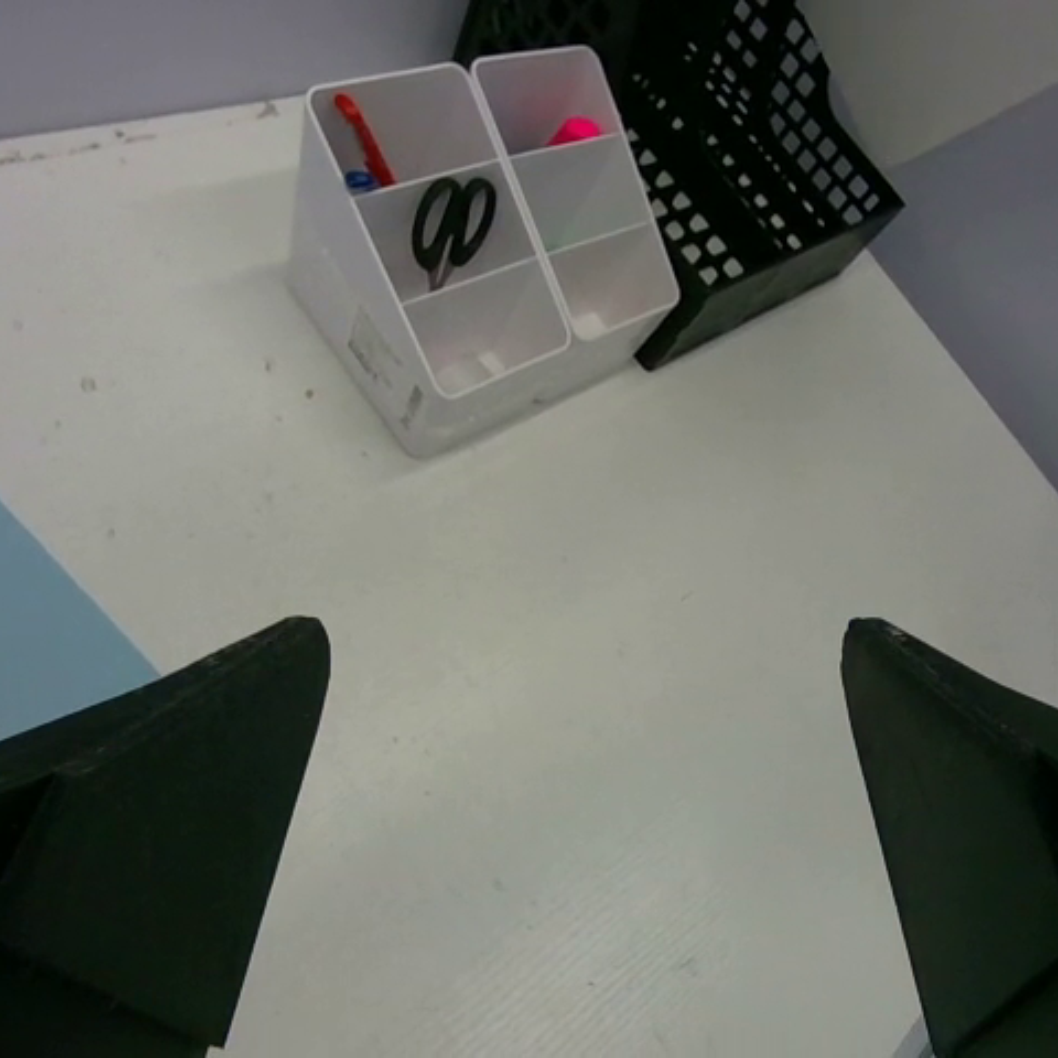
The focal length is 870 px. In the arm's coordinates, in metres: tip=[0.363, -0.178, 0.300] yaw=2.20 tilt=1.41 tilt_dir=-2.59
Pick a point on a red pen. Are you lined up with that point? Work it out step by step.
Red pen: at (349, 109)
Spot straight below the gripper: (331, 869)
Gap right in the picture ≈ -0.062 m, after correcting for the viewing angle (in raw pixels, the point is right of the landing spot)
Gap up in the picture ≈ 0.328 m
Picture right, in the arm's axes = (cos(yaw), sin(yaw)) = (cos(2.20), sin(2.20)) = (-0.589, 0.808)
Picture up, in the arm's axes = (-sin(yaw), cos(yaw)) = (-0.808, -0.589)
Move = gap right × picture right + gap up × picture up = -0.062 × (-0.589, 0.808) + 0.328 × (-0.808, -0.589) = (-0.229, -0.243) m
Target = tip + move = (0.363, -0.178) + (-0.229, -0.243) = (0.134, -0.421) m
Distance to move = √((-0.229)² + (-0.243)²) = 0.334 m
Lined up (within 0.02 m)? 0.334 ≥ 0.02, so no
